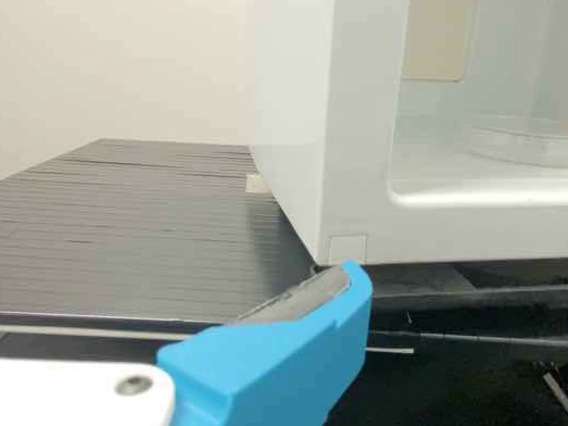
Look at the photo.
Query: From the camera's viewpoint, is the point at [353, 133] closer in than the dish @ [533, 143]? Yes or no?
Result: yes
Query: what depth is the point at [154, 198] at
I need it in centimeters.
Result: Approximately 49.0 centimeters.
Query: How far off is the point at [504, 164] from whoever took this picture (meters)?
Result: That's 0.330 meters.
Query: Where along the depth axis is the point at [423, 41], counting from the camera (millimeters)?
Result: Roughly 485 millimeters from the viewpoint.
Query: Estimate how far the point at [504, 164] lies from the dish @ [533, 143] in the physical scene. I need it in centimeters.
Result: Best guess: 2.2 centimeters.
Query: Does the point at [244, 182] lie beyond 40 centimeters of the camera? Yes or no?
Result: yes
